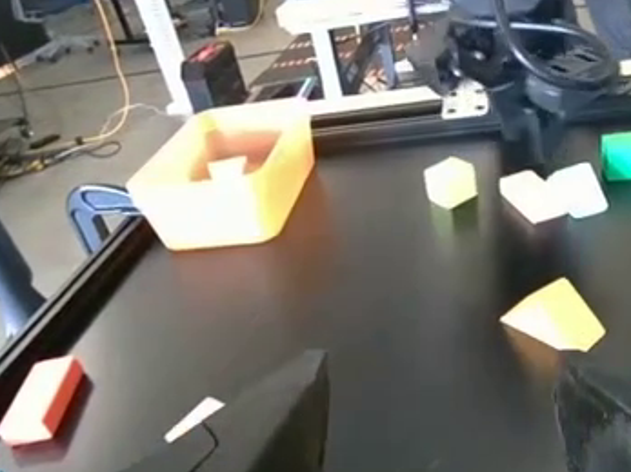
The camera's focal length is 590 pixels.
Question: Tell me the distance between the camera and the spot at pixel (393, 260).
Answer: The picture puts the spot at pixel (393, 260) at a depth of 451 millimeters.

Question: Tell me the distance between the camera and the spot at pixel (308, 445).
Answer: The picture puts the spot at pixel (308, 445) at a depth of 84 millimeters.

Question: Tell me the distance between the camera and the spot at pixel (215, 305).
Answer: The picture puts the spot at pixel (215, 305) at a depth of 458 millimeters.

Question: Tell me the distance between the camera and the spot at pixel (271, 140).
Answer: The picture puts the spot at pixel (271, 140) at a depth of 663 millimeters.

